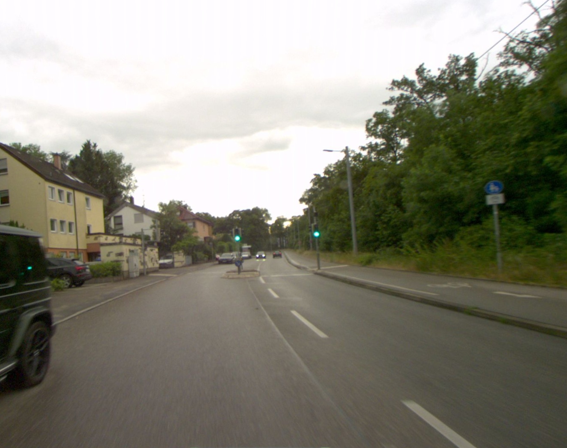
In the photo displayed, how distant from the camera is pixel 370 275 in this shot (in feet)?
63.3

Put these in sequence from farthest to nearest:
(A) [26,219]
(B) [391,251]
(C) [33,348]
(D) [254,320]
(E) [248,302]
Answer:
1. (A) [26,219]
2. (B) [391,251]
3. (E) [248,302]
4. (D) [254,320]
5. (C) [33,348]

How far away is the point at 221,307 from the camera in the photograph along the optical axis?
11.4 meters

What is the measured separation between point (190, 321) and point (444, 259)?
11.3 metres

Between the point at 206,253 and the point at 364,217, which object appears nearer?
the point at 364,217

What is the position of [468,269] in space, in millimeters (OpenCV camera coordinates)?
(6273, 1713, 15753)

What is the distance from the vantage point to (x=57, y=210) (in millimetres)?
28679

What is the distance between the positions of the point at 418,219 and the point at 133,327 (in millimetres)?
18887

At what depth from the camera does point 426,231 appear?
19478 mm

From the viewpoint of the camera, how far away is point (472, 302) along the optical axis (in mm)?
10369

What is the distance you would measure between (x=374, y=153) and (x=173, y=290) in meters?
53.5

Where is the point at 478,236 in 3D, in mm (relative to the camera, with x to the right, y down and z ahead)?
(7208, 594, 17386)

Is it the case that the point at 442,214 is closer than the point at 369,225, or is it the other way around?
the point at 442,214

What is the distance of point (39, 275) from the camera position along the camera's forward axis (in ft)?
15.0

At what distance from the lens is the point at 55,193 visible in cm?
2891

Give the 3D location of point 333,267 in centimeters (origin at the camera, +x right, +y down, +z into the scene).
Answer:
(297, 305, 2797)

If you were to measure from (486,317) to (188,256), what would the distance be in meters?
39.6

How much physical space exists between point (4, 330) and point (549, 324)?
8.53 metres

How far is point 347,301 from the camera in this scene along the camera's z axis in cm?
1236

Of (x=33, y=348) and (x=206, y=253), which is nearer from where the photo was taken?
(x=33, y=348)

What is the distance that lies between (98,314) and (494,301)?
10021 millimetres

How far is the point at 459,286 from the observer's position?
1360 centimetres

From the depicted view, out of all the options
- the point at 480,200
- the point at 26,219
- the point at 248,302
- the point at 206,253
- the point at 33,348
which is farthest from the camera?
the point at 206,253
